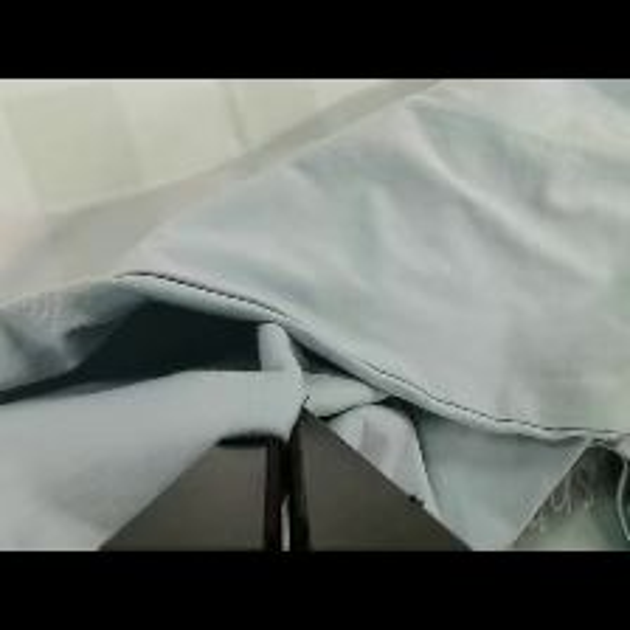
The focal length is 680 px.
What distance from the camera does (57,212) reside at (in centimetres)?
23.1

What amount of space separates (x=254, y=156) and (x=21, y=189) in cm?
8.6

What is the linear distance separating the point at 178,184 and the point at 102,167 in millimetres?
27

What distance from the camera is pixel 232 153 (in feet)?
0.844

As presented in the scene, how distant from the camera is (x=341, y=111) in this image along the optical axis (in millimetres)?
277

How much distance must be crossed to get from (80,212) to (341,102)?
116 millimetres

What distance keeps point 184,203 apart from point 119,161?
1.06 inches

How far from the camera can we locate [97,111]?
0.240 m

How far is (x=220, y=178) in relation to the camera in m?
0.254

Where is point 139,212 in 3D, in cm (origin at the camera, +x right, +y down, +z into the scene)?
(-5.5, -4.0, 24.1)

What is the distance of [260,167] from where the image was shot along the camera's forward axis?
261mm

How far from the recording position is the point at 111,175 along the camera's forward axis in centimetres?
23.9

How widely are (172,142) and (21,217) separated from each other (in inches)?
2.40

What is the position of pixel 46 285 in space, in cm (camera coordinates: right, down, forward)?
(-8.3, -1.4, 22.7)

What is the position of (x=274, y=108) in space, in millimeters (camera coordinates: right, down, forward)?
(-8, -86, 266)

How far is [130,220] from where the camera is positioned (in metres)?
0.240

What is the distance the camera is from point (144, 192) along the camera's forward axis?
243 mm
